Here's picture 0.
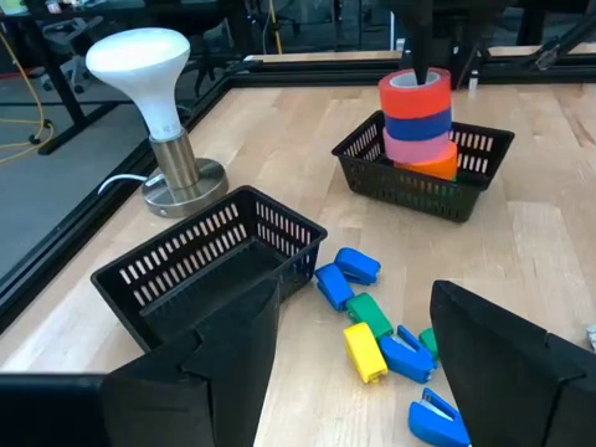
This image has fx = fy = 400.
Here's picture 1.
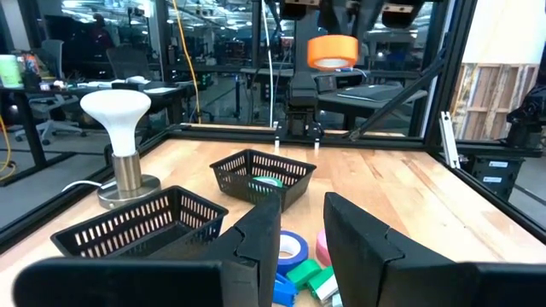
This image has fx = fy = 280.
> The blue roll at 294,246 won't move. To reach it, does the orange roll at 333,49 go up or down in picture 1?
down
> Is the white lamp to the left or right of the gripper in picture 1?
left
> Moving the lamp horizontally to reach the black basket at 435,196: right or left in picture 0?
right
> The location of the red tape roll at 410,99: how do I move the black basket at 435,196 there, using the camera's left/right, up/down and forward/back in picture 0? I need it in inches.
1.3 to the left / 3.2 up / 1.4 back
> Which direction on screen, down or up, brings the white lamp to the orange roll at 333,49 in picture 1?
up
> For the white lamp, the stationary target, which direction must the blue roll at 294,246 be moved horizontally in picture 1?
left
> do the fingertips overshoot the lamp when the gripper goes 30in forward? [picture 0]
Yes
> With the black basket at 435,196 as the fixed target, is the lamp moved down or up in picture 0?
down
